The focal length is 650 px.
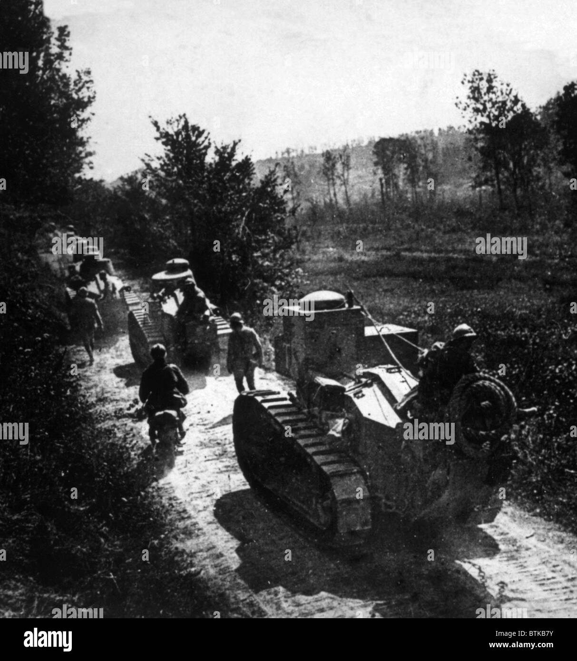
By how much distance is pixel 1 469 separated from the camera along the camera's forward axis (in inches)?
311

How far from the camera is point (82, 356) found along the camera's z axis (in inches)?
672

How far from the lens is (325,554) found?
24.4 feet

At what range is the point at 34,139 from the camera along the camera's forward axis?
24.1 m

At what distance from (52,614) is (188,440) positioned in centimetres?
519

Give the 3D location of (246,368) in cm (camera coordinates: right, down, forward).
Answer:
(-81, 73, 1241)

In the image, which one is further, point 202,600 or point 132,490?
point 132,490

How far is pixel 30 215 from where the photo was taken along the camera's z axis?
21312 millimetres

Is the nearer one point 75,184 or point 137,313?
point 137,313

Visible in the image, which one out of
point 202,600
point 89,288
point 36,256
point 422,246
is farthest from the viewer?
point 422,246

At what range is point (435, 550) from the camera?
7.56 m

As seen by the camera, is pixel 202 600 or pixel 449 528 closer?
pixel 202 600

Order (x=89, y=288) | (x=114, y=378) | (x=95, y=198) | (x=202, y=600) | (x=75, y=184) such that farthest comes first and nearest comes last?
(x=95, y=198)
(x=75, y=184)
(x=89, y=288)
(x=114, y=378)
(x=202, y=600)

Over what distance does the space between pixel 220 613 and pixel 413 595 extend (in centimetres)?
195

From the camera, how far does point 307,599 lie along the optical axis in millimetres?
6609

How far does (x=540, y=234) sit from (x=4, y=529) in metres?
40.3

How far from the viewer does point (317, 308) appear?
30.5ft

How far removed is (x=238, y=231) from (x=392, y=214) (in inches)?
2122

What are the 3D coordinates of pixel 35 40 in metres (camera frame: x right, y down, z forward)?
(-10.30, -11.82, 26.52)

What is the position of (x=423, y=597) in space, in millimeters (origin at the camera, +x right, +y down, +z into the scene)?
(1360, 2703, 6582)

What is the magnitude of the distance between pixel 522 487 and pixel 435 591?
12.1ft

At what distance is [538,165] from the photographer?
4800 cm

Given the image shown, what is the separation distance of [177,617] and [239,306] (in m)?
15.9
